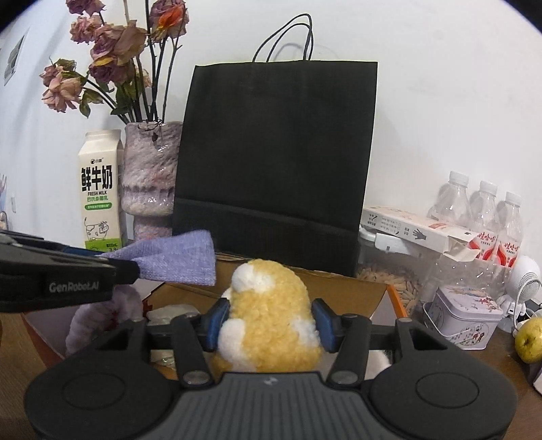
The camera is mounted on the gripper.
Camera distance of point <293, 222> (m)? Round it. 0.30 meters.
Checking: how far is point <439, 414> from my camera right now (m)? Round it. 0.04 meters.
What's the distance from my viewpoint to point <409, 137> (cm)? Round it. 32 centimeters.
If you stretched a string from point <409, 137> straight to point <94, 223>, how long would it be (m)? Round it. 0.53 meters.
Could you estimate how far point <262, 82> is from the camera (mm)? 264 millimeters.
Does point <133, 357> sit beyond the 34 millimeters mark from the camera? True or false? True.
